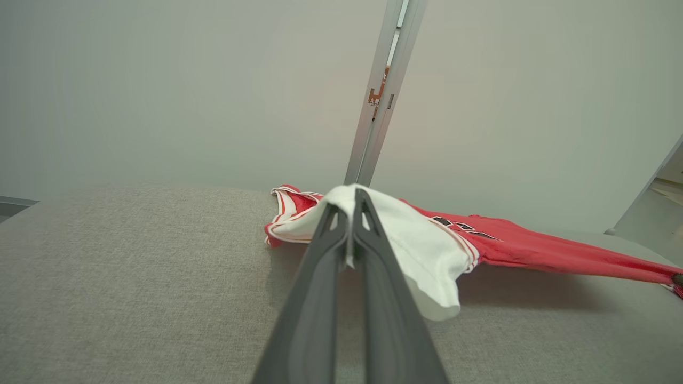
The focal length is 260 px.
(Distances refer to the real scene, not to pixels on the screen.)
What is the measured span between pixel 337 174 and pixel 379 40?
325mm

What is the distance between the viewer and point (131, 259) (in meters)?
0.219

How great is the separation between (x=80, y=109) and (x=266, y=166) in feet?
1.390

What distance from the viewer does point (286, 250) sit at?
0.264 m

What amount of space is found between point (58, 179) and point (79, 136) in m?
0.147

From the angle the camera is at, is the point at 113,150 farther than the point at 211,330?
Yes

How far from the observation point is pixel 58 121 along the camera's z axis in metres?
0.554

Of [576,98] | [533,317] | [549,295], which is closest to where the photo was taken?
[533,317]

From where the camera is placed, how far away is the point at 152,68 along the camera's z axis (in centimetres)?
52.8

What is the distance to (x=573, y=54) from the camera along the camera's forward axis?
598 millimetres

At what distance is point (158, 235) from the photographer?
0.822 ft

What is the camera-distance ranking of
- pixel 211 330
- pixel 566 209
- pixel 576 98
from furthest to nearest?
pixel 566 209
pixel 576 98
pixel 211 330

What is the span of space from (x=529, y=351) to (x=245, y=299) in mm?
244

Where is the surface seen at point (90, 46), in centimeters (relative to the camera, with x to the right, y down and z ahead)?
(-50.6, -27.7, 49.5)

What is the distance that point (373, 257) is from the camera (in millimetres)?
73

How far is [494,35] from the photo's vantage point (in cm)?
56.6

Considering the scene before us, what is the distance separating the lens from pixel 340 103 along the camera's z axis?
603mm

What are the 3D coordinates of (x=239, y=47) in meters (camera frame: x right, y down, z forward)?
(-0.208, -0.281, 0.529)

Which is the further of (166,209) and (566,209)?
(566,209)

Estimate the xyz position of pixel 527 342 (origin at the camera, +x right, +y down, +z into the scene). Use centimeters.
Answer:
(16.6, 14.2, 22.2)

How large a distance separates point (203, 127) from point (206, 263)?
462 mm

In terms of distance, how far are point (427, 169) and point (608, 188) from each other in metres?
0.640

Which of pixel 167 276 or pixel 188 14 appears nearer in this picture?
pixel 167 276
